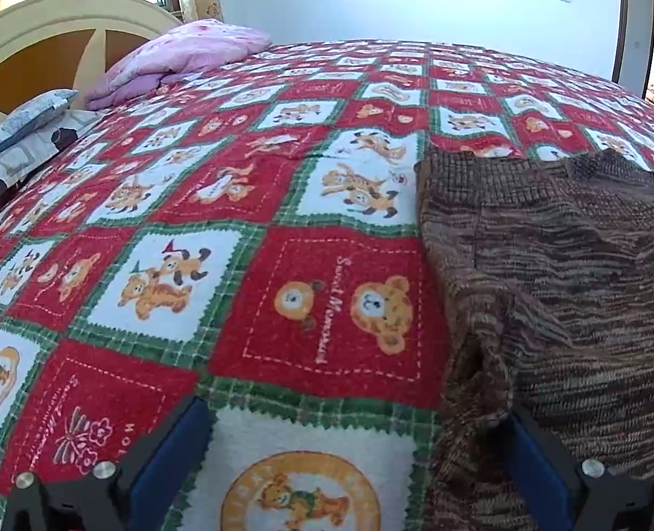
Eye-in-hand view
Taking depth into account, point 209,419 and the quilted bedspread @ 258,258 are 8.3 centimeters apart.
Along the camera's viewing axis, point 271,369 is 11.7 centimeters out.
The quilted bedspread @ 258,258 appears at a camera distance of 16.1 centimeters.
